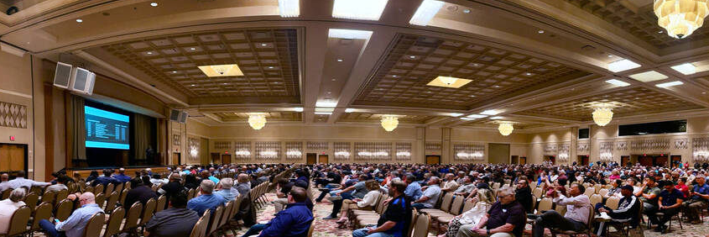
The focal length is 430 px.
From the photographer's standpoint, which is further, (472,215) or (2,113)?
(2,113)

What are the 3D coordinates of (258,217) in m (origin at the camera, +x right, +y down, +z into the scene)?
(-2.16, 2.24, 9.70)

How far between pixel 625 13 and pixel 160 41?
11771mm

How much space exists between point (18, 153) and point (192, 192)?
25.0 feet

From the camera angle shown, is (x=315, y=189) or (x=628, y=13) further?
(x=315, y=189)

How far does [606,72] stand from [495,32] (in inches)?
222

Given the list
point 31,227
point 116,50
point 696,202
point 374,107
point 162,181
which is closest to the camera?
point 31,227

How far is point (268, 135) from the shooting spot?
33.3m

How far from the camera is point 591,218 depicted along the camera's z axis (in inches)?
249

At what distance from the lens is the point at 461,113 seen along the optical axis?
2530 centimetres

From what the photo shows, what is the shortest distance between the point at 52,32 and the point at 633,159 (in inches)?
1305

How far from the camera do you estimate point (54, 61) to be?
1379cm

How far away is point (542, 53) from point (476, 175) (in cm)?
438

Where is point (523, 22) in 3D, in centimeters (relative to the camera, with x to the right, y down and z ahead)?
(361, -204, 916)

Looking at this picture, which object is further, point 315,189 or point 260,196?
point 315,189

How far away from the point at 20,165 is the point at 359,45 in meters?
10.5

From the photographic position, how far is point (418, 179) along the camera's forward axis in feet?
46.2

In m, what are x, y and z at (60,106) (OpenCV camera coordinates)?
(-9.61, -0.38, 14.35)

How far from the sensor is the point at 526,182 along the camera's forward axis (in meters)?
7.51

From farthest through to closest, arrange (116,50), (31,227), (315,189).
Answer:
1. (315,189)
2. (116,50)
3. (31,227)

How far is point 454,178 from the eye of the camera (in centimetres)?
1253

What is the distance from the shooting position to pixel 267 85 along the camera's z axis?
59.8 ft

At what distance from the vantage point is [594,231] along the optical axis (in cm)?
755
